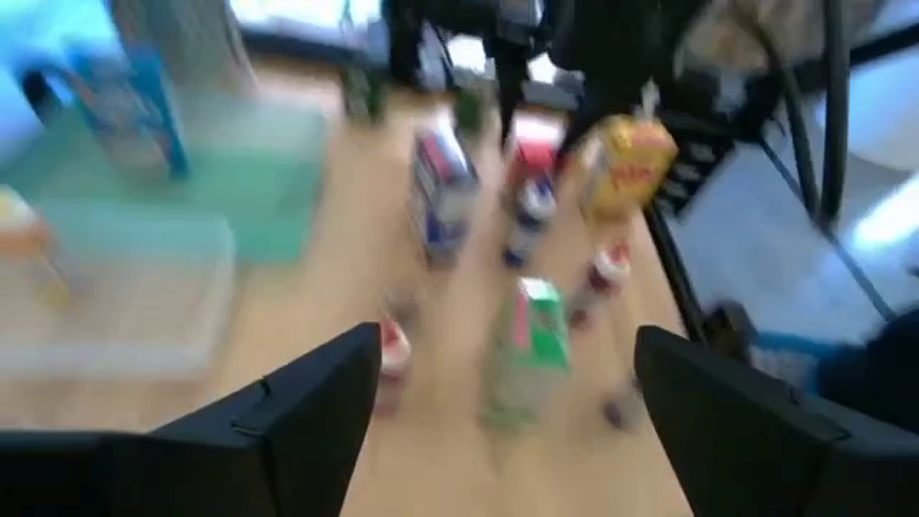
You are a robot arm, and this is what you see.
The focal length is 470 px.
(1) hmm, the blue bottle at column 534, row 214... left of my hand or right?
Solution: Right.
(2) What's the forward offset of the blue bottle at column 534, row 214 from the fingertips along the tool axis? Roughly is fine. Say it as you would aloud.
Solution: Thirty-seven centimetres.
